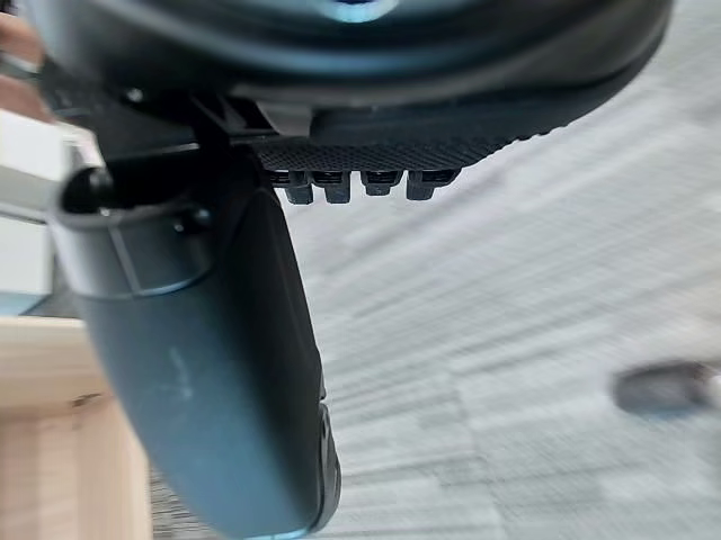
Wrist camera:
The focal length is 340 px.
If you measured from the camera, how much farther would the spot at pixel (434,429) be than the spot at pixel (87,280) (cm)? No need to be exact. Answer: Around 59 centimeters, I think.
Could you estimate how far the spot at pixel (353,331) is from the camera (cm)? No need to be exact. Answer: The camera is 77 centimeters from the spot at pixel (353,331).
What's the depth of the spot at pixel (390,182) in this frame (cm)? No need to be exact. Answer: 11 centimeters, roughly.
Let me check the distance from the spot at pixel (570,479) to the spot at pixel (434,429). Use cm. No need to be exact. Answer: That's roughly 22 centimeters.
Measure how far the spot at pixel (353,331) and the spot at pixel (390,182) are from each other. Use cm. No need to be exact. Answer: 68 centimeters or so.
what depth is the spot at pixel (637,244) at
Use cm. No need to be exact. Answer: Around 51 centimeters.
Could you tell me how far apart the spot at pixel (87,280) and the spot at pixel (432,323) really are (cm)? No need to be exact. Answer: approx 65 centimeters
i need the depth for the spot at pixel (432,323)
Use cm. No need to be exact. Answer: Roughly 67 centimeters.
